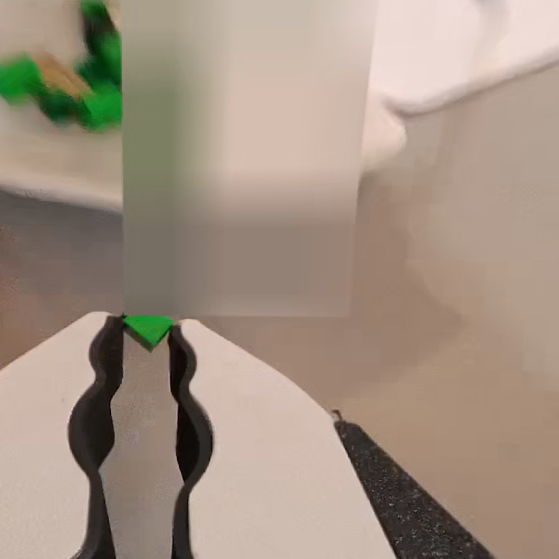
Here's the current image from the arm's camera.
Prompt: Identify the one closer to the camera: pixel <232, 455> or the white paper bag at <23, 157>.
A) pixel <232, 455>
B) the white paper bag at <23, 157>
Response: A)

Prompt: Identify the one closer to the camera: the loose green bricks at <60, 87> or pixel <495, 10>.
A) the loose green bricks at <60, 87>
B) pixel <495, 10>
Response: A)

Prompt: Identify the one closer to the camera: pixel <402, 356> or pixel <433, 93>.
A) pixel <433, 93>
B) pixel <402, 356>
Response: B)

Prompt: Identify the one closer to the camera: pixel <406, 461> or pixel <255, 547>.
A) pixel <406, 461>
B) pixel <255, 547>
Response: B)

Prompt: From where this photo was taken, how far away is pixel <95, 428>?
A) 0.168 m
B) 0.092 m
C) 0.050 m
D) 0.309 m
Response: B)

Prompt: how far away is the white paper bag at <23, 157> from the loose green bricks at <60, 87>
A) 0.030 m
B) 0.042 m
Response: B)

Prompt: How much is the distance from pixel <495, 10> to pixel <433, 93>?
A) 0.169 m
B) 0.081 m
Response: B)

